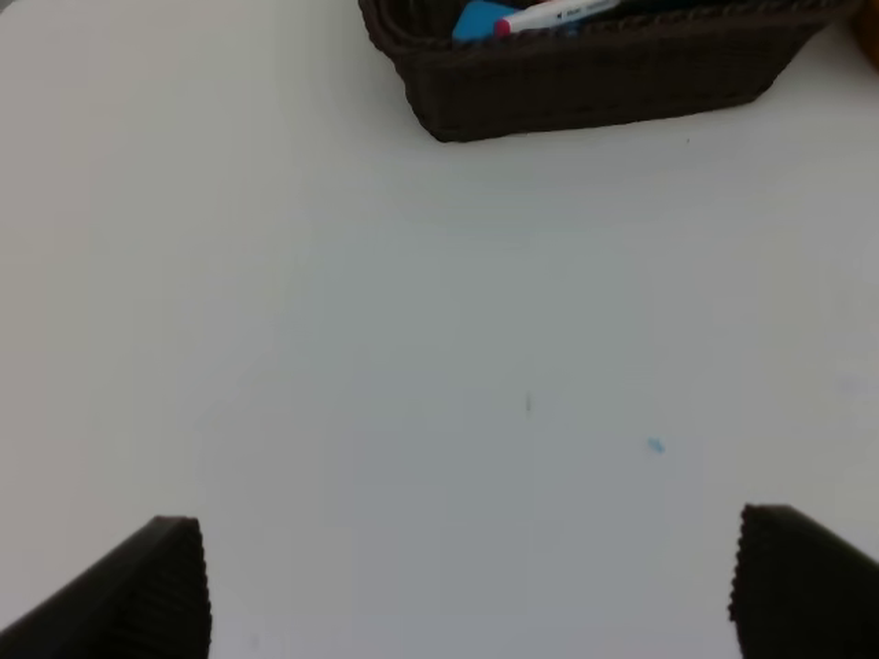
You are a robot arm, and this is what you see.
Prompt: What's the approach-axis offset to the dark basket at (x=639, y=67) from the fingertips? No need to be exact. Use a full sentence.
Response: Along the tool axis, the dark basket at (x=639, y=67) sits beyond the tool tip by 42 centimeters.

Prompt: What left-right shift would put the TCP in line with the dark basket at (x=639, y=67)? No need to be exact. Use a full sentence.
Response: The left-right offset of the dark basket at (x=639, y=67) with respect to the end effector is 11 centimeters to the right.

